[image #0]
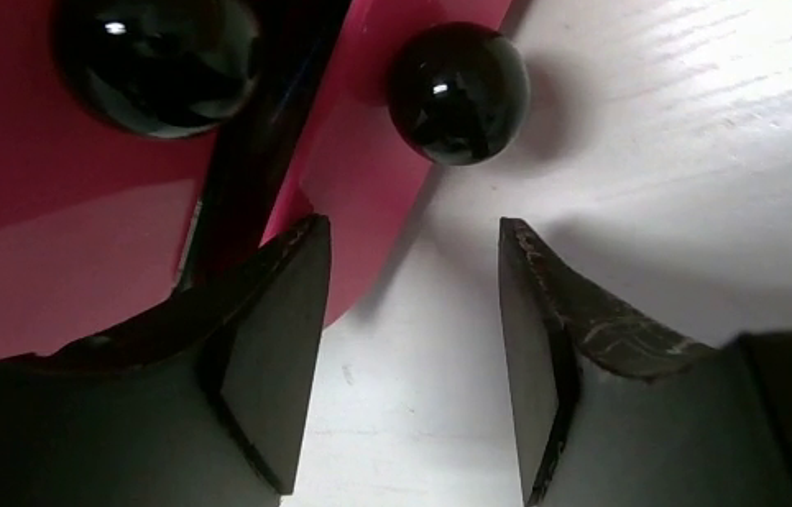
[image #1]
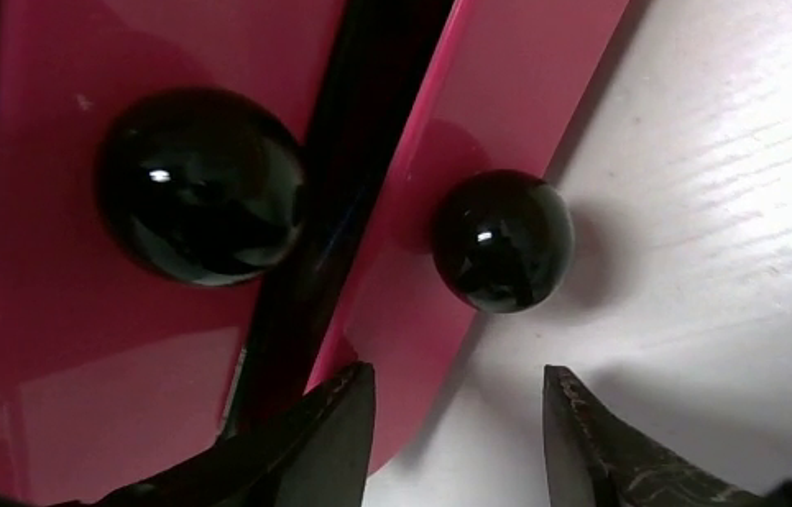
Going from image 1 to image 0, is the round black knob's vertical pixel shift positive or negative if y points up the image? positive
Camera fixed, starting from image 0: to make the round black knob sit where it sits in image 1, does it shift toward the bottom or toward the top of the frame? toward the bottom
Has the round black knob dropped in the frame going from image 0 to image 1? yes
